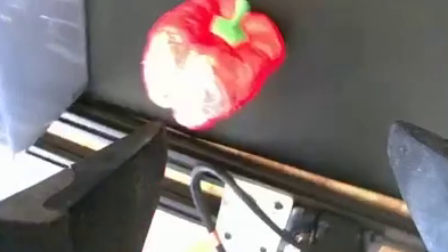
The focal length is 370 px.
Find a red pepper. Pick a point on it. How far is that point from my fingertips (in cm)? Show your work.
Where the fingertips would meet: pixel (280, 136), depth: about 11.0 cm
Red pepper: pixel (214, 61), depth: about 18.1 cm
Forward = object depth - fingertip depth = 18.1 - 11.0 = 7.1 cm
Right of the fingertips: about -2.5 cm
Down from the fingertips: about -2.4 cm
Total distance = sqrt(forward^2 + right^2 + down^2) = sqrt(7.1^2 + (-2.5)^2 + (-2.4)^2) = 7.9 cm
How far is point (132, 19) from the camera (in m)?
0.258
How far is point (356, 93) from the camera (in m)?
0.237
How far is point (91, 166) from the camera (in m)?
0.074
